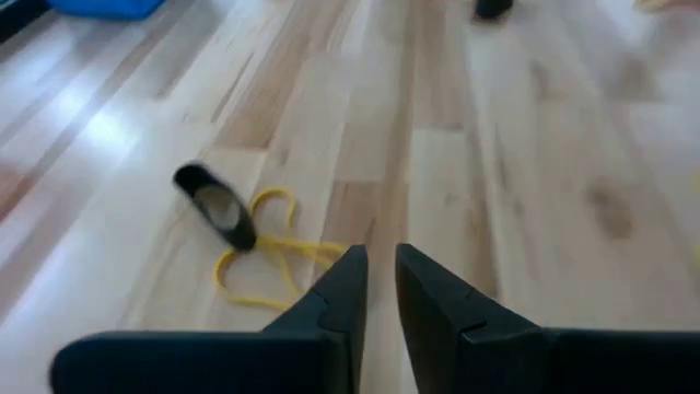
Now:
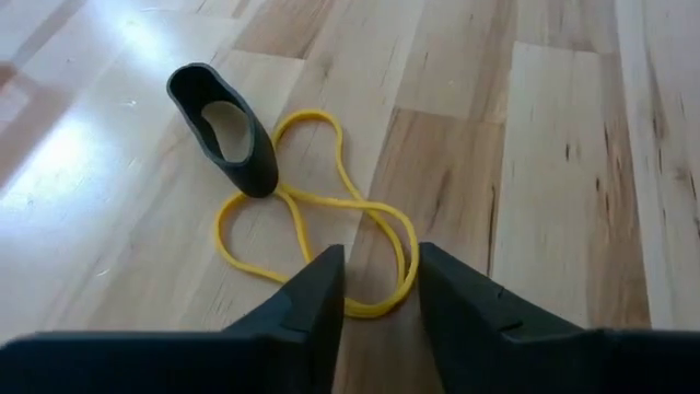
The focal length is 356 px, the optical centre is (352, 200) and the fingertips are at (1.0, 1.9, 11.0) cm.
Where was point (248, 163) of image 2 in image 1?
[238, 226]
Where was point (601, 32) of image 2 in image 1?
[465, 117]
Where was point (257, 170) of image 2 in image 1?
[245, 229]
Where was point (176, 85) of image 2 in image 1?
[179, 177]
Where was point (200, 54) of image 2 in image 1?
[189, 152]
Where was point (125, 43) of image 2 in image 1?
[129, 148]
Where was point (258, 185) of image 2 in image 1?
[245, 240]
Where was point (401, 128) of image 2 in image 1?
[339, 194]
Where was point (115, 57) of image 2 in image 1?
[122, 159]
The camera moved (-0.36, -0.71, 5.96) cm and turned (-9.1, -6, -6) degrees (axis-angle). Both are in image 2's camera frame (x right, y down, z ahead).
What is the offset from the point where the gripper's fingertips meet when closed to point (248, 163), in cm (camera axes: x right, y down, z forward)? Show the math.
In image 1: (238, 226)
Lens distortion: small
Corrected for the turn = (238, 226) rotated by (9.1, 6, 6) degrees = (278, 160)
Shift in x = 278 - 248 = 30 px
Pixels from centre = 278 - 352 = -74 px
Depth = (focal length × move right - pixels from centre × move ahead) / shift = (356 × (-0.36) - (-74) × 5.96) / 30 = (-128.16 - (-441.04)) / 30 = 312.88 / 30 = 10.4 cm
Right of the camera = (x - centre x) × depth / focal length = (248 - 352) × 10.4 / 356 = -3.0 cm
Down from the camera = (y - centre y) × depth / focal length = (163 - 200) × 10.4 / 356 = -1.1 cm
Offset = (right, down, depth) - fingertips = (-3.0, -1.1, 10.4) - (1.0, 1.9, 11.0) = (-4.0, -3.0, -0.6) cm
Between the fingers? no
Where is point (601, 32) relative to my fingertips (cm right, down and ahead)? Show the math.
In image 1: (465, 117)
Lens distortion: small
Corrected for the turn = (465, 117) rotated by (9.1, 6, 6) degrees = (527, 65)
Shift in x = 527 - 601 = -74 px
Pixels from centre = 527 - 352 = 175 px
Depth = (focal length × move right - pixels from centre × move ahead) / shift = (356 × (-0.36) - 175 × 5.96) / (-74) = (-128.16 - 1043) / (-74) = -1171.16 / (-74) = 15.8 cm
Right of the camera ≈ 11.2 cm
Down from the camera ≈ -7.6 cm
Offset = (right, down, depth) - fingertips = (11.2, -7.6, 15.8) - (1.0, 1.9, 11.0) = (10.2, -9.5, 4.8) cm
Between the fingers? no
